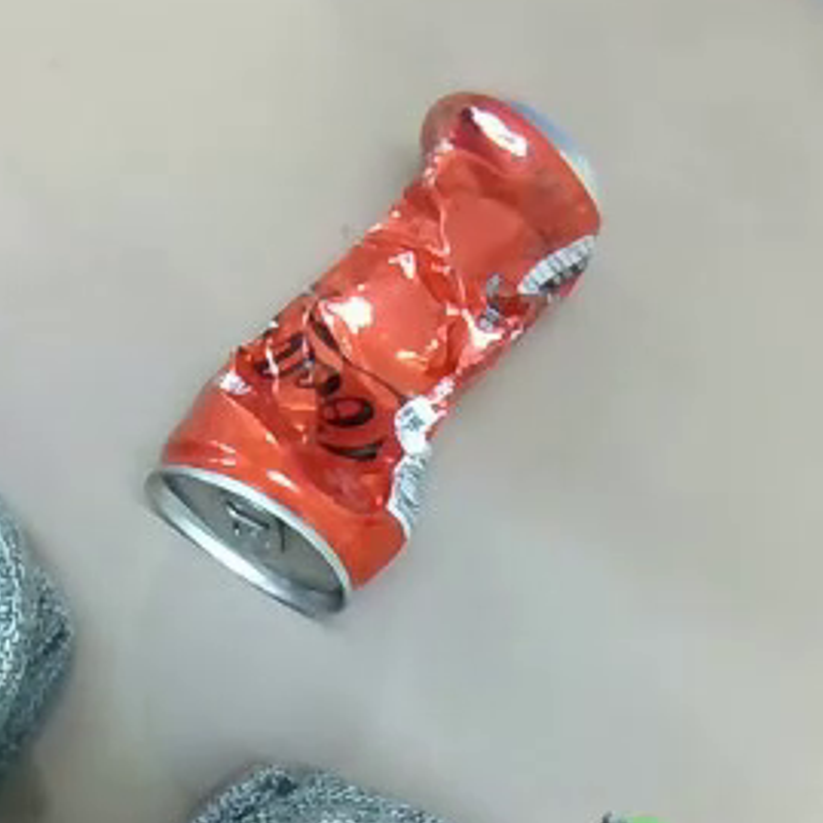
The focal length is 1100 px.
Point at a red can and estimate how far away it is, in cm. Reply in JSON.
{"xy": [289, 472], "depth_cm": 23.1}
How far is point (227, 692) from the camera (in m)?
0.260
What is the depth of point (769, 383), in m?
0.296
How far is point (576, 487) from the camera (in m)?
0.281
